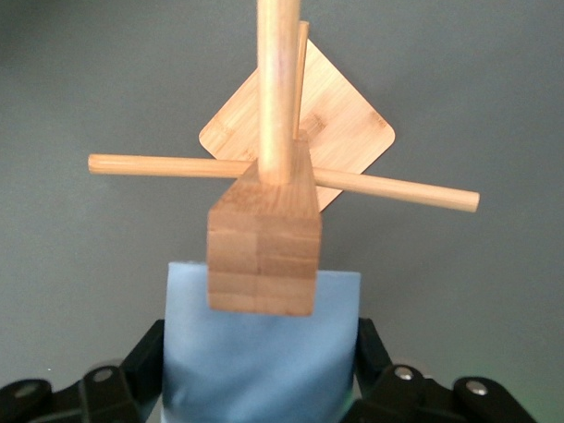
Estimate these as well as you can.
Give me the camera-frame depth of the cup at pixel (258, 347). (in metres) Its depth is about 0.117 metres.
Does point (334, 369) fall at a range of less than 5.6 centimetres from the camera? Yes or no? No
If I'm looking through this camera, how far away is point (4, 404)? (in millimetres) 95 millimetres or so.
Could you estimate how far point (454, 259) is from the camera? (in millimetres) Depth: 437 millimetres.
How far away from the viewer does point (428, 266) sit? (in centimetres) It's roughly 44.1 centimetres from the lens.
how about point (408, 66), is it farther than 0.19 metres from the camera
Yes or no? Yes
